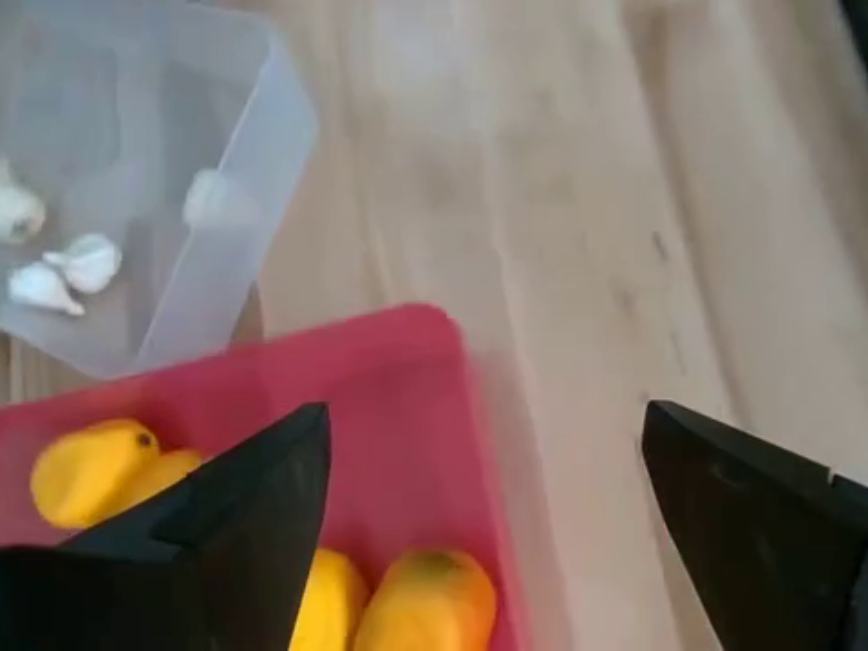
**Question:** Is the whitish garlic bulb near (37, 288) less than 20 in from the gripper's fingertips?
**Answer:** Yes.

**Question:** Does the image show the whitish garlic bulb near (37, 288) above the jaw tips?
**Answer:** Yes.

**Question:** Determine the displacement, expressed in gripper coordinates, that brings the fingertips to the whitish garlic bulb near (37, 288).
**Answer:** Left: 9.7 in, down: 1.6 in, forward: 9.0 in.

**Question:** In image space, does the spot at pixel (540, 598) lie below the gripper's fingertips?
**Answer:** Yes.

